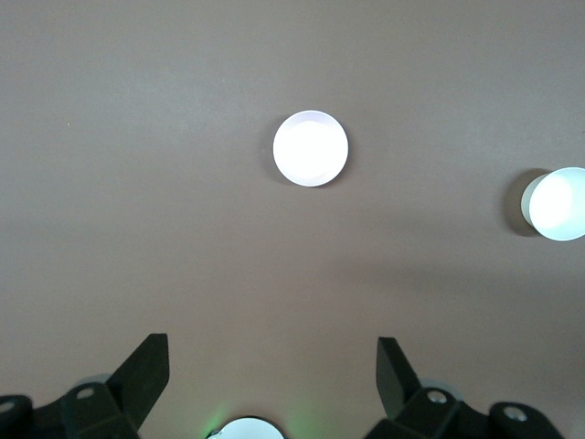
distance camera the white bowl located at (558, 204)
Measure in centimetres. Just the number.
59.6

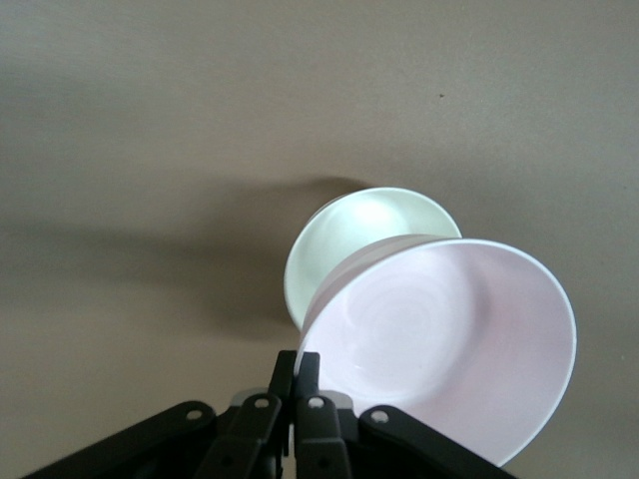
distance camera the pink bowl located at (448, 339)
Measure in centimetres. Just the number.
19.2

